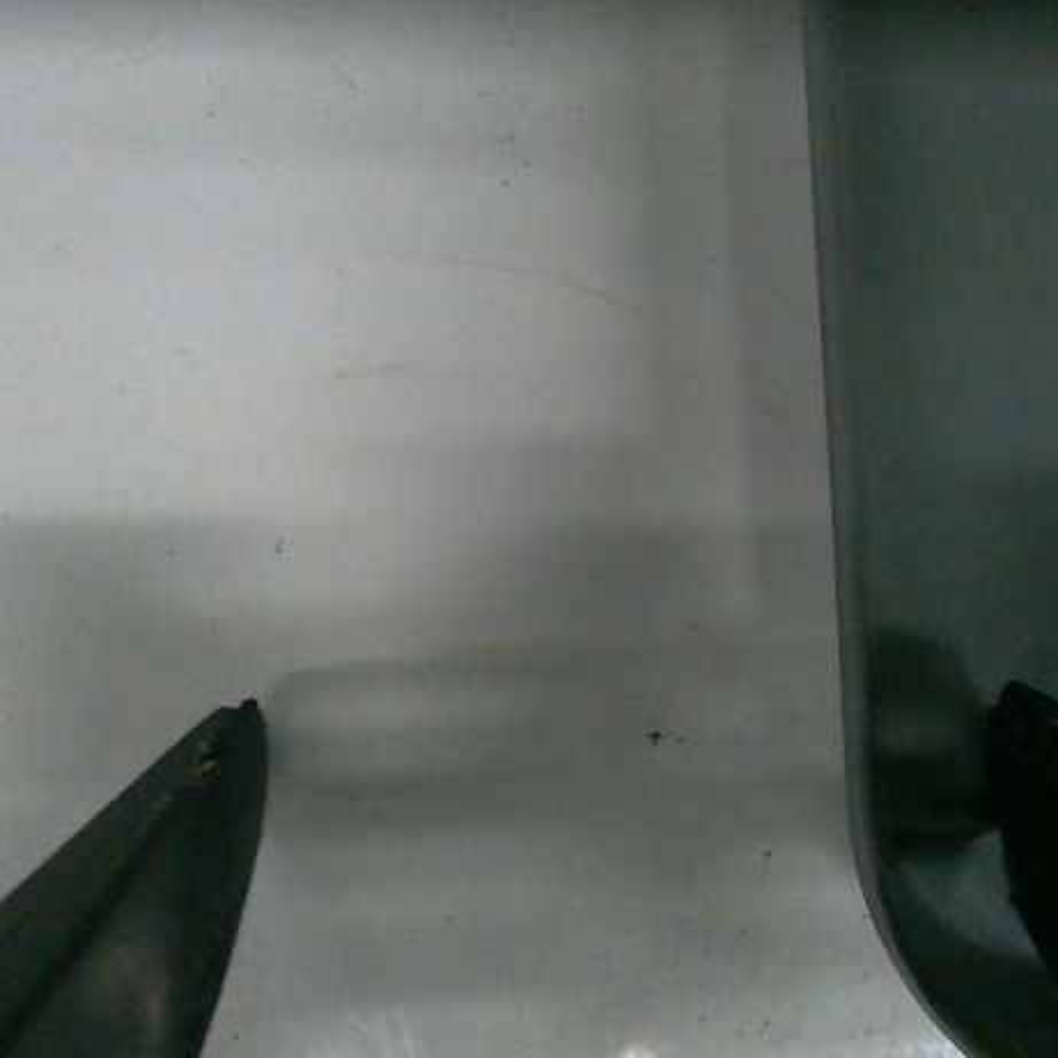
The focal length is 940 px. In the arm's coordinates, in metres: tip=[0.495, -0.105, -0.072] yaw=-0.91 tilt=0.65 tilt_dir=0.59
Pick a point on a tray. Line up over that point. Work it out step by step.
Tray: at (1045, 372)
Going straight down, the gripper lands at: (608, 733)
Gap right in the picture ≈ 0.053 m
Gap up in the picture ≈ 0.041 m
Picture right, in the arm's axes = (cos(yaw), sin(yaw)) = (cos(-0.91), sin(-0.91)) = (0.614, -0.790)
Picture up, in the arm's axes = (-sin(yaw), cos(yaw)) = (0.790, 0.614)
Move = gap right × picture right + gap up × picture up = 0.053 × (0.614, -0.790) + 0.041 × (0.790, 0.614) = (0.065, -0.017) m
Goal = tip + move = (0.495, -0.105) + (0.065, -0.017) = (0.560, -0.122) m
Distance to move = √(0.065² + (-0.017)²) = 0.067 m
Lined up before the move (within 0.02 m)? 0.067 ≥ 0.02, so no
